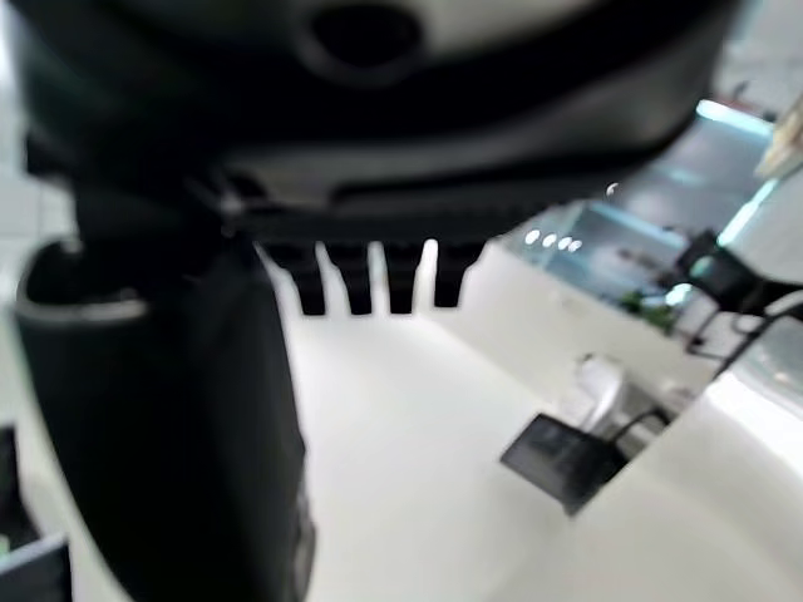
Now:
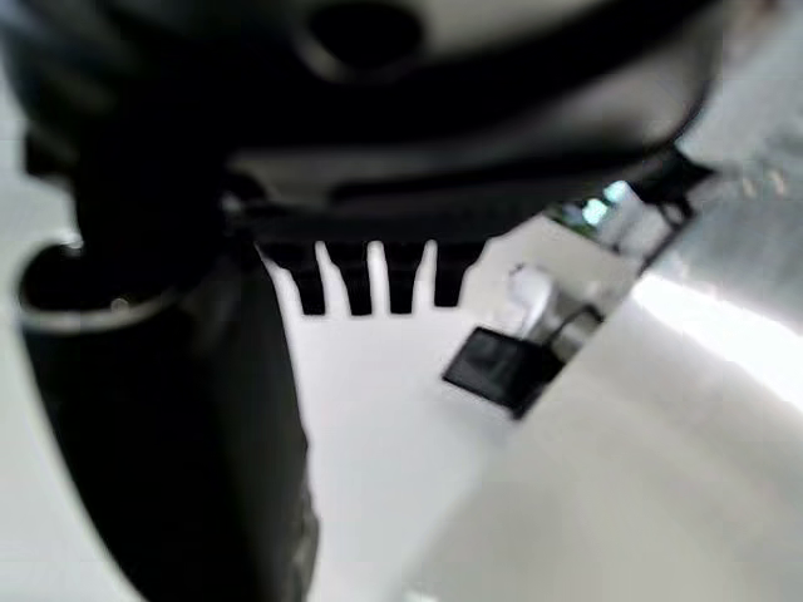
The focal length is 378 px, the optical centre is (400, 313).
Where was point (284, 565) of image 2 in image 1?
on the gripper
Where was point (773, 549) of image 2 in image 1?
out of view
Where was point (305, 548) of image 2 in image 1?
on the gripper
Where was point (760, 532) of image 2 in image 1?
out of view
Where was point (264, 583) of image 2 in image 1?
on the gripper
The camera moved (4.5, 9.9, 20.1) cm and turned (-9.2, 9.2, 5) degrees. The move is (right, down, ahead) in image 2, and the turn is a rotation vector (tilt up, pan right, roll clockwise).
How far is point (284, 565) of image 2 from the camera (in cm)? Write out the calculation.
In image 1: it moves with the camera, so can't triangulate
Depth by eye ≈ 7.4 cm
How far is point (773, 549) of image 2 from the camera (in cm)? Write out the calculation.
In image 1: out of view, so can't triangulate
Depth by eye ≈ 18.2 cm
